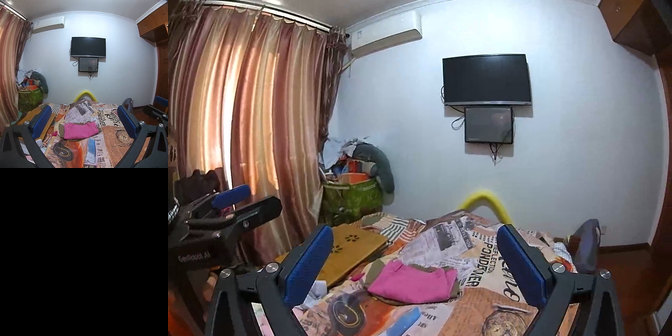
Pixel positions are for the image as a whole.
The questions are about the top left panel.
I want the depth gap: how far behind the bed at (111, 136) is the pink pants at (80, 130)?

Estimated 0.4 ft.

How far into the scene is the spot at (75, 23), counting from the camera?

It's about 4.8 ft away.

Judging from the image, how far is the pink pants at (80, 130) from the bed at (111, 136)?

I'd say 0.8 ft.

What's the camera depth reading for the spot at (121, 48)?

Its depth is about 5.2 ft.

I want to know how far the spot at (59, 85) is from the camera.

5.6 ft from the camera.

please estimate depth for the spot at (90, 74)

Somewhere near 5.5 ft.

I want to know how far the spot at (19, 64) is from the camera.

Estimated at 4.9 ft.

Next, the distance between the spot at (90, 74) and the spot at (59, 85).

My estimate is 2.4 ft.

